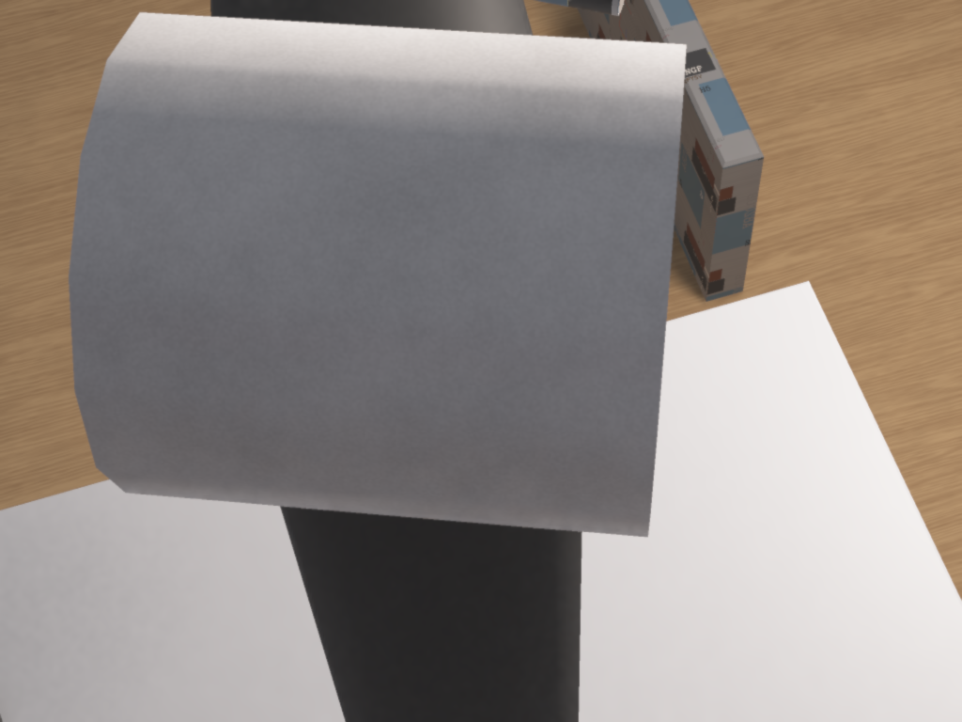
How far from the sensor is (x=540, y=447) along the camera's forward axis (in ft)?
0.988

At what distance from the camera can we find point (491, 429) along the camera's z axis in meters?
0.299

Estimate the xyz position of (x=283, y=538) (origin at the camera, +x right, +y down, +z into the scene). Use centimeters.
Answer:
(-10.8, 9.6, 96.3)

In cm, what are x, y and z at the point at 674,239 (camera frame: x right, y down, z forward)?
(23.8, -14.9, 217.0)

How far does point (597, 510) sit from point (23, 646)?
690mm

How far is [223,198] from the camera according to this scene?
296 millimetres

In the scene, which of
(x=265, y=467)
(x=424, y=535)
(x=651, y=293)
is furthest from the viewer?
(x=424, y=535)

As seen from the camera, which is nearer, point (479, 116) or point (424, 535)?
point (479, 116)

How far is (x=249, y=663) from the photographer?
92.8 cm

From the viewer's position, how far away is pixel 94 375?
30.3cm

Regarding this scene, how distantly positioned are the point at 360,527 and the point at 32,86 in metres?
2.095

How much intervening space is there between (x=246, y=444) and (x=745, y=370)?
0.720 metres

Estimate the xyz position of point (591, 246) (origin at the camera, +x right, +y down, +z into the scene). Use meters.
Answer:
(0.018, -0.019, 0.290)

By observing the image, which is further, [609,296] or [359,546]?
[359,546]

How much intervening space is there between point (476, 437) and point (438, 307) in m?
0.025

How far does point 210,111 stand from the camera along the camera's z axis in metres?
0.302

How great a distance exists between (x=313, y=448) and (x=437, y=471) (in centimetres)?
2.2

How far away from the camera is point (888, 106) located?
7.411 feet

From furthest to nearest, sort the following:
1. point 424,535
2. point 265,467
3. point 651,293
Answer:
point 424,535 → point 265,467 → point 651,293

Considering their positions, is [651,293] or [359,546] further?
[359,546]

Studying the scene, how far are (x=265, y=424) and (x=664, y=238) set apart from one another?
0.248ft

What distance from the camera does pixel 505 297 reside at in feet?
0.953

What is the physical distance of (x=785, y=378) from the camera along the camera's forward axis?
3.282 feet
